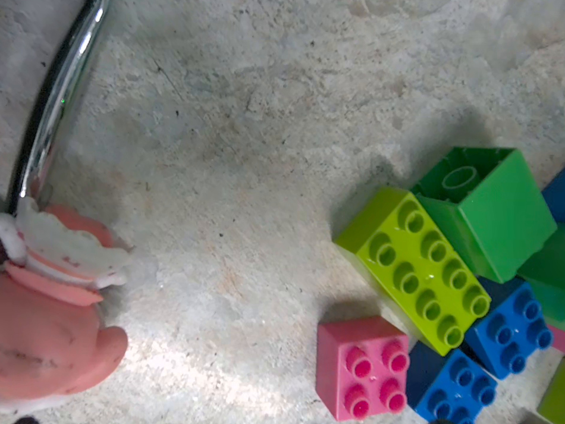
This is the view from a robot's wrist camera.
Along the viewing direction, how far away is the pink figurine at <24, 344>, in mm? Around 110 mm.
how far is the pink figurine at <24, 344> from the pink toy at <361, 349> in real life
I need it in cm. Around 11.9 cm.
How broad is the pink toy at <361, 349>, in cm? Around 3.6 cm.
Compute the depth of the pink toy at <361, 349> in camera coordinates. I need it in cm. Around 15.8 cm.
